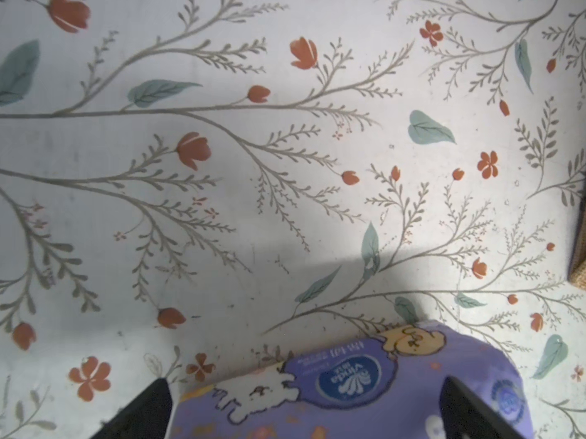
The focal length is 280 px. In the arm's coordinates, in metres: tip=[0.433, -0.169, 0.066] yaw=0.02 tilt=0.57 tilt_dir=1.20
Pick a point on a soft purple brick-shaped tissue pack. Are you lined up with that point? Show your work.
Soft purple brick-shaped tissue pack: pixel (337, 415)
Where the gripper would land: (288, 357)
Gap right in the image ≈ 0.011 m
Gap up in the image ≈ -0.008 m
Image right, in the arm's axes = (cos(yaw), sin(yaw)) = (cos(0.02), sin(0.02)) = (1.000, 0.020)
Image up, in the arm's axes = (-sin(yaw), cos(yaw)) = (-0.020, 1.000)
Move = gap right × image right + gap up × image up = 0.011 × (1.000, 0.020) + (-0.008) × (-0.020, 1.000) = (0.011, -0.008) m
Goal = tip + move = (0.433, -0.169) + (0.011, -0.008) = (0.444, -0.177) m
Distance to move = √(0.011² + (-0.008)²) = 0.014 m
Lined up (within 0.02 m)? 0.014 < 0.02, so yes
